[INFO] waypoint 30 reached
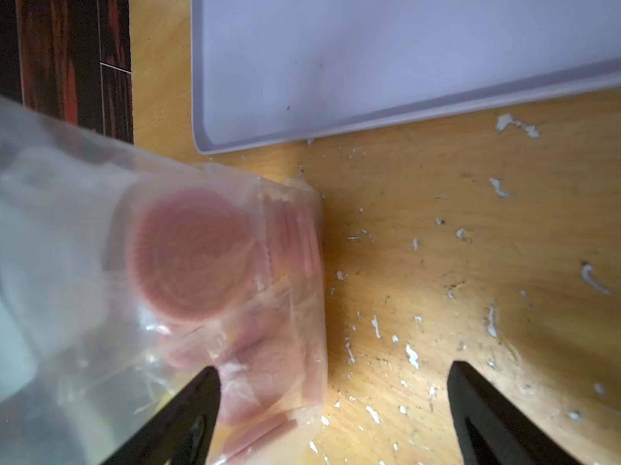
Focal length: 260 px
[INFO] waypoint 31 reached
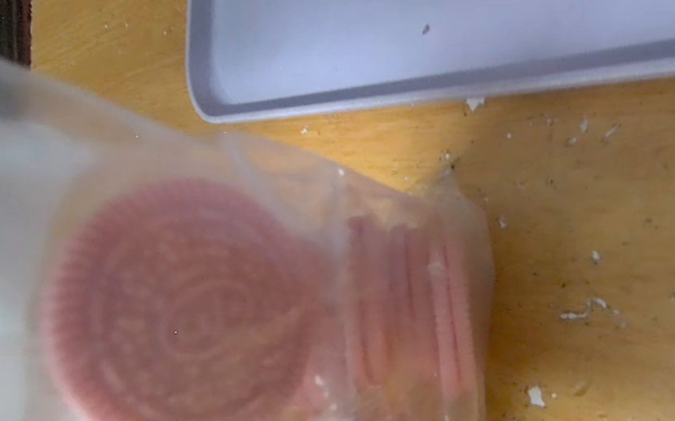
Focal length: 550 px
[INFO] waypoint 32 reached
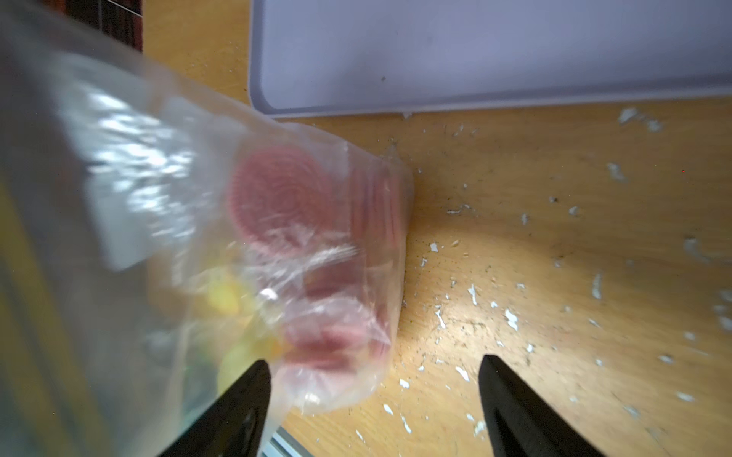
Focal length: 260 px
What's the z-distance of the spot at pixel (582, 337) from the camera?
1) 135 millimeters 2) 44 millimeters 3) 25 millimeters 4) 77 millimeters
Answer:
1) 135 millimeters
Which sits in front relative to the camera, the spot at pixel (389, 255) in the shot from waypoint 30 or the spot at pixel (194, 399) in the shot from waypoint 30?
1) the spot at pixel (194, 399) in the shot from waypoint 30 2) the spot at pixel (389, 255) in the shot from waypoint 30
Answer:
1) the spot at pixel (194, 399) in the shot from waypoint 30
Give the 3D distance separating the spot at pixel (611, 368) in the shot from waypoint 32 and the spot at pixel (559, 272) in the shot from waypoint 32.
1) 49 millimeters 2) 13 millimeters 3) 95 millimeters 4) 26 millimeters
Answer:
1) 49 millimeters
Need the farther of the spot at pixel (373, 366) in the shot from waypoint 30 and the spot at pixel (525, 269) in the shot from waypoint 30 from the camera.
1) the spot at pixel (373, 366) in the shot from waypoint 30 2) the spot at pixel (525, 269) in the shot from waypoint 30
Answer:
1) the spot at pixel (373, 366) in the shot from waypoint 30
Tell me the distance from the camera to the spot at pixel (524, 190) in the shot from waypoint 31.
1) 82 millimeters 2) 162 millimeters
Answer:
2) 162 millimeters
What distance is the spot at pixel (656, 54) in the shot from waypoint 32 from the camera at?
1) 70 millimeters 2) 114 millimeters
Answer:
2) 114 millimeters
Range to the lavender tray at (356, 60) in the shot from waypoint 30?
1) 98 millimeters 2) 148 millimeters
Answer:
2) 148 millimeters
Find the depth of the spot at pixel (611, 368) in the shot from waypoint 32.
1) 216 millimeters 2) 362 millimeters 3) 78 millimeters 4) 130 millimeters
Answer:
4) 130 millimeters
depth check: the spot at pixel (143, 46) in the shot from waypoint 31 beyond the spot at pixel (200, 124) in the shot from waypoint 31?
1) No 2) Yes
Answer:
2) Yes
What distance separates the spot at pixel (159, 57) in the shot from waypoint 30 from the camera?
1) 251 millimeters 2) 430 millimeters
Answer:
2) 430 millimeters
